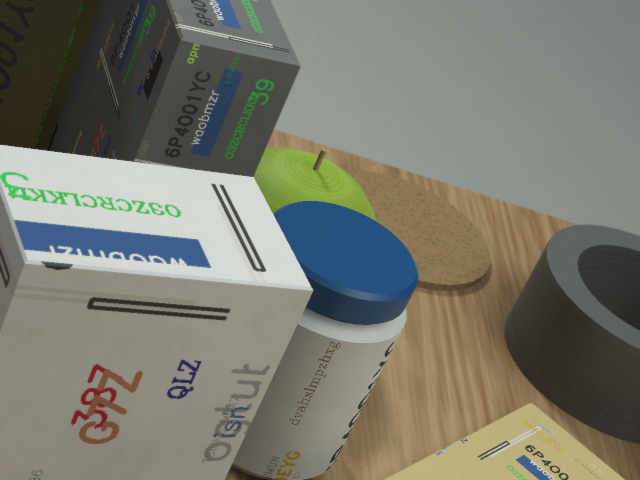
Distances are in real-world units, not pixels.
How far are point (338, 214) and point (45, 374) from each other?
19.5cm

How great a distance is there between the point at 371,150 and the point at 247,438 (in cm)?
240.7

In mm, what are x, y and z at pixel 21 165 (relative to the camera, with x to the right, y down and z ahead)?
(-89, -22, 526)

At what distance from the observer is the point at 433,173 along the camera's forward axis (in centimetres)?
308.7

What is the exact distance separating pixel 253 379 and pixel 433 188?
413 millimetres

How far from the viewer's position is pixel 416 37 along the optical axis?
3.545 meters

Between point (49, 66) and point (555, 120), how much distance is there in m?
2.853

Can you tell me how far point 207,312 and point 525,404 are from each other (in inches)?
12.44

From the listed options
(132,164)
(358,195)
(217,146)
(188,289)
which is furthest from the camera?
(358,195)

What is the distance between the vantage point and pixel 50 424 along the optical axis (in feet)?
1.738

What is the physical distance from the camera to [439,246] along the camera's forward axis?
0.888m

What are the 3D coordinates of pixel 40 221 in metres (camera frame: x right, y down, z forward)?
(-0.080, -0.005, 0.506)

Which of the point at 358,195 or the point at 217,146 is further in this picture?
the point at 358,195

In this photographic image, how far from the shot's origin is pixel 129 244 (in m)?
0.514

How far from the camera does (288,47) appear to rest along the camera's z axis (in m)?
0.599

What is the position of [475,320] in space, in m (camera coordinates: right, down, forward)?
(0.075, 0.039, 0.851)

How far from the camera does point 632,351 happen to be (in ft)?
2.591

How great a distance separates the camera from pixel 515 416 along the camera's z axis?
774 millimetres

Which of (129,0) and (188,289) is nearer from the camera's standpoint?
(188,289)

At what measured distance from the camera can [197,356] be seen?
1.748 feet

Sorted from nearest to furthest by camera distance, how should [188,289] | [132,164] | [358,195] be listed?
1. [188,289]
2. [132,164]
3. [358,195]

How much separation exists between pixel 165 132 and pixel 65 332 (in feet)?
0.357

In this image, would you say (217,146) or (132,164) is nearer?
(132,164)
